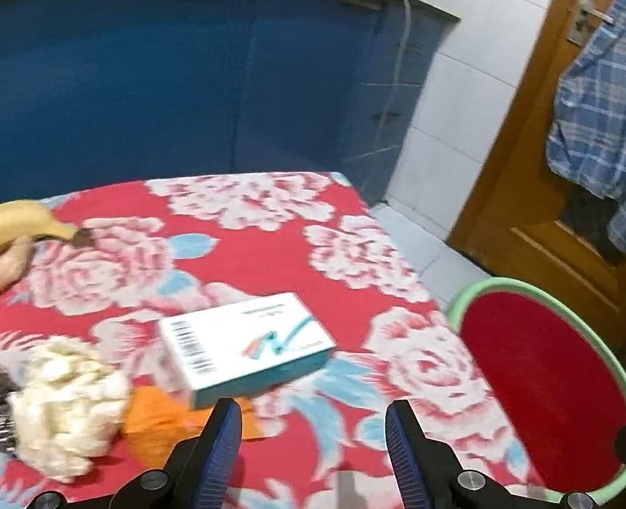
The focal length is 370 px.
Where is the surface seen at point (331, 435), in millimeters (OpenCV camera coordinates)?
(10, 98, 187)

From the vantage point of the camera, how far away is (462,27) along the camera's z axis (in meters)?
0.98

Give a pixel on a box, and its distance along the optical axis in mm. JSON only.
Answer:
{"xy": [247, 348], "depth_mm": 188}

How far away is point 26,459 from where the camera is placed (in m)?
0.12

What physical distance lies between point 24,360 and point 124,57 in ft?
1.42

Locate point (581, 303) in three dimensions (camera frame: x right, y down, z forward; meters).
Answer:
(0.917, 0.130, 1.035)

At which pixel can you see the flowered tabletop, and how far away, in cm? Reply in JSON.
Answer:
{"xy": [326, 236], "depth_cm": 32.5}

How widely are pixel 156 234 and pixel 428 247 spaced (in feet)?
3.81

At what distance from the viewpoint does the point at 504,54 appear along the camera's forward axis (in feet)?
3.07

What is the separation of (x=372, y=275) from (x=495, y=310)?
0.550ft

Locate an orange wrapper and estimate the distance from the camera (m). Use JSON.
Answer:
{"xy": [155, 418], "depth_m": 0.153}

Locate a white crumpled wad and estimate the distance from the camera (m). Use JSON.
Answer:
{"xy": [73, 406], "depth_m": 0.135}

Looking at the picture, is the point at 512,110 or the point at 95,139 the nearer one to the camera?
the point at 95,139

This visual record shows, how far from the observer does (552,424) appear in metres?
0.37

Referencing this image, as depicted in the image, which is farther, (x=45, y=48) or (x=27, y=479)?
(x=45, y=48)

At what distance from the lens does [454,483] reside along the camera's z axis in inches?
2.69

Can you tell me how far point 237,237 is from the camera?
11.82 inches

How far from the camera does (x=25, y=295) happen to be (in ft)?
0.70

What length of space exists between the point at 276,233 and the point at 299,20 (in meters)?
0.53

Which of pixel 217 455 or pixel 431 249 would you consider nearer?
pixel 217 455

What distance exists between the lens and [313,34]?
666 mm
